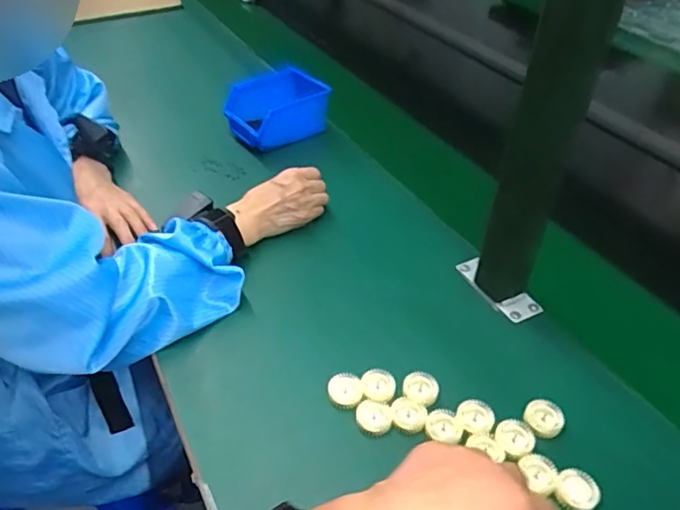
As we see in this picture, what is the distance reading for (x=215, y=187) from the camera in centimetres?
75.6

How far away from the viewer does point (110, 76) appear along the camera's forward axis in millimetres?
1050

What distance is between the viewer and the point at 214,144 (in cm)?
117.9

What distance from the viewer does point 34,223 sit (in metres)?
0.484

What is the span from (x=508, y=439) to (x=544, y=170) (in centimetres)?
25.1

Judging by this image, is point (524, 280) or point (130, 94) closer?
point (524, 280)

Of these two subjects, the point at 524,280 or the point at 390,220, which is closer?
the point at 524,280

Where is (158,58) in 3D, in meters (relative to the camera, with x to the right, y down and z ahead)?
(-0.347, -0.375, 1.059)

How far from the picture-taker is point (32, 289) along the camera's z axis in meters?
0.466

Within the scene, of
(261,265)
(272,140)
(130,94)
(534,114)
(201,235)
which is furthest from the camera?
(130,94)

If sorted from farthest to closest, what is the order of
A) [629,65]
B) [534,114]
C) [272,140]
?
1. [629,65]
2. [272,140]
3. [534,114]

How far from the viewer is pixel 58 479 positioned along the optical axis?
0.656 metres

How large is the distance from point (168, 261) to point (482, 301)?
333 millimetres

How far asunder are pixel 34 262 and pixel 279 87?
43.3 centimetres

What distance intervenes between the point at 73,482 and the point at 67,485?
1.0 cm

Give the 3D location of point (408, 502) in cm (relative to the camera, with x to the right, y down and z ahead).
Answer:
(3.8, 13.9, 31.7)

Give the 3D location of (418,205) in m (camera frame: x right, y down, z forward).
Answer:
(0.103, -0.065, 0.742)

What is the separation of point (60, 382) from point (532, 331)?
531 mm

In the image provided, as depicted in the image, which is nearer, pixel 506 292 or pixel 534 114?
pixel 534 114

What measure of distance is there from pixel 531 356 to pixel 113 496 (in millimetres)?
557

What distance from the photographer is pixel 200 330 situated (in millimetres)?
559

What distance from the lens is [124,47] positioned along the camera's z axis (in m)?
1.022

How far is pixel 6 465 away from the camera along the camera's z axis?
24.56 inches
